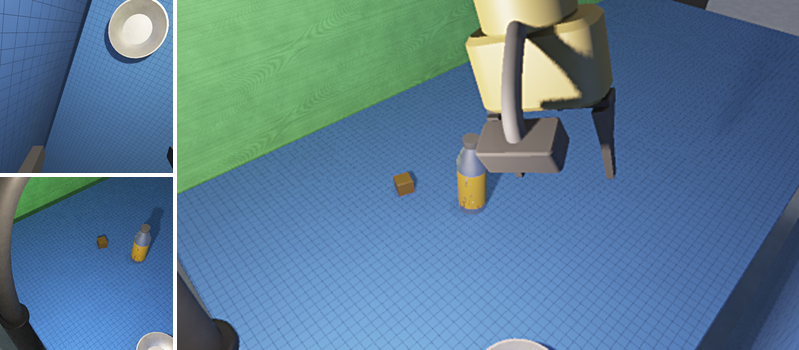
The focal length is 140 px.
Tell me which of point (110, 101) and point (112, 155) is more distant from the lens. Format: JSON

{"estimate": "point (112, 155)"}

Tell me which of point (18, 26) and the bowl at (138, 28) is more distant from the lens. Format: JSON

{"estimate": "bowl at (138, 28)"}

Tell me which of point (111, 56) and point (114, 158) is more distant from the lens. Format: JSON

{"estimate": "point (114, 158)"}

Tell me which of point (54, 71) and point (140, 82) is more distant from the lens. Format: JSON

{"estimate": "point (54, 71)"}

